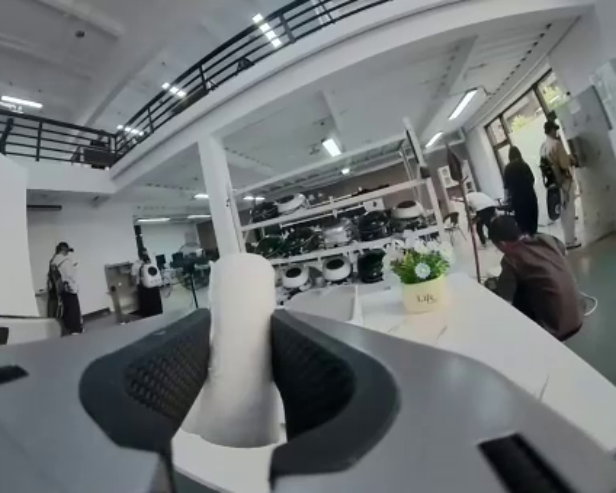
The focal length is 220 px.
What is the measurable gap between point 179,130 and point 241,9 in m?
3.951

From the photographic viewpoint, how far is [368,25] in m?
1.472

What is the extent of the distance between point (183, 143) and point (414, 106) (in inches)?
149.57

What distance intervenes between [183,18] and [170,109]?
1887 millimetres

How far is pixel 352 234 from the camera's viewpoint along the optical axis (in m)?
2.243

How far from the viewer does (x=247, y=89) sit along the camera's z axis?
76.95 inches

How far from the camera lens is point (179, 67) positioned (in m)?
4.074

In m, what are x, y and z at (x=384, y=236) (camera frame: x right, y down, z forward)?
(0.697, -0.080, 2.067)

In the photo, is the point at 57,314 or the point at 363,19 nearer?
the point at 363,19

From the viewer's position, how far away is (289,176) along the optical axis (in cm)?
220.8

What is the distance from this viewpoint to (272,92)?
1.899m

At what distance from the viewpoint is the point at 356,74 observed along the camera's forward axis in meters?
1.843

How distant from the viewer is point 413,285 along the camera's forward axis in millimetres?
587

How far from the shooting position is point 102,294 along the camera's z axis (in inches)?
140.08

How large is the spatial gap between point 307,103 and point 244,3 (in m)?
3.631

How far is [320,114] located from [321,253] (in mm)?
2165

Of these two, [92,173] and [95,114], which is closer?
[92,173]

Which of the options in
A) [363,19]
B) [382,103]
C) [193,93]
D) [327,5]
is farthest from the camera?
[382,103]

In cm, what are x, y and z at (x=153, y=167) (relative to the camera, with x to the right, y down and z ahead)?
(-224.1, -111.2, 254.6)

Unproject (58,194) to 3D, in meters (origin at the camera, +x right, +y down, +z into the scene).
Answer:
(-4.153, -0.695, 2.132)

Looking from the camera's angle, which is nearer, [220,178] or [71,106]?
[220,178]

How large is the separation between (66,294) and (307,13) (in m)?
5.408

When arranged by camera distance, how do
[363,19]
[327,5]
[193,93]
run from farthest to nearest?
[193,93], [327,5], [363,19]
